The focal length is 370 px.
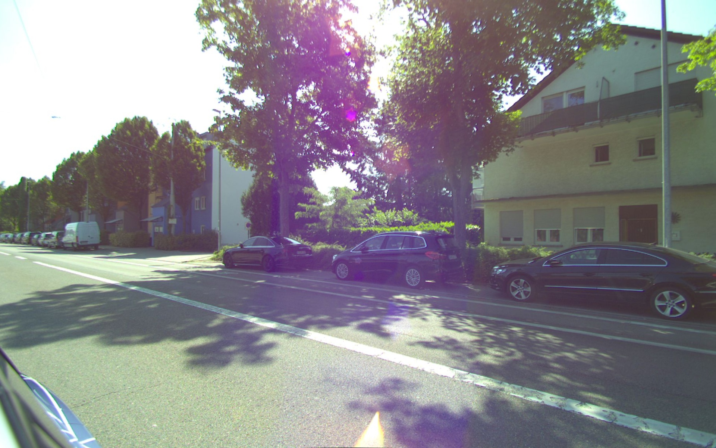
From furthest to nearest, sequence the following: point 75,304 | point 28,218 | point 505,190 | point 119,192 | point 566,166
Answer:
point 28,218
point 119,192
point 505,190
point 566,166
point 75,304

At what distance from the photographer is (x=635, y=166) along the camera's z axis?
15.5 meters

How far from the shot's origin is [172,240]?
31351 mm

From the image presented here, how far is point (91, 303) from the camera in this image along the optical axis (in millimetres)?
7574

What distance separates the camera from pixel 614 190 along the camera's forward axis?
1599 cm

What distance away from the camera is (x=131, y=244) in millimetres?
36686

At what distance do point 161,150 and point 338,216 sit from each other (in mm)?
20057

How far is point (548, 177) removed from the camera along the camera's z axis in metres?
18.1

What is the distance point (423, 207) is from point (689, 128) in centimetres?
2128

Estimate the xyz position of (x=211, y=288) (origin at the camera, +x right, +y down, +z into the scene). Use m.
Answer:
(-3.77, 1.71, 9.94)

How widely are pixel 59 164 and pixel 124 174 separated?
81.7 feet

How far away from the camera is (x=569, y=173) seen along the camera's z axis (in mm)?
17351

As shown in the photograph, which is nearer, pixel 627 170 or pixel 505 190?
pixel 627 170

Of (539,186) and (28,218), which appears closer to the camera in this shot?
(539,186)

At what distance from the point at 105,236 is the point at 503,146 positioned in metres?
47.6

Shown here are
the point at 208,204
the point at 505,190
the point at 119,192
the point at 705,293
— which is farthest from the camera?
the point at 119,192

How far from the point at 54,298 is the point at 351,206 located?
17.5 meters

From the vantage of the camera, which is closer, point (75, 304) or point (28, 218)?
point (75, 304)

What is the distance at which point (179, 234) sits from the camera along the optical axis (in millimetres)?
36447

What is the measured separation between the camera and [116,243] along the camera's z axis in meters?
39.3

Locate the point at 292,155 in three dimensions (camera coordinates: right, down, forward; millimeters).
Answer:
(-2757, -3029, 17175)

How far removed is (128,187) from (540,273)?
1545 inches

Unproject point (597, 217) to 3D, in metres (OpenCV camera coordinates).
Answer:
(10.89, -0.22, 16.52)
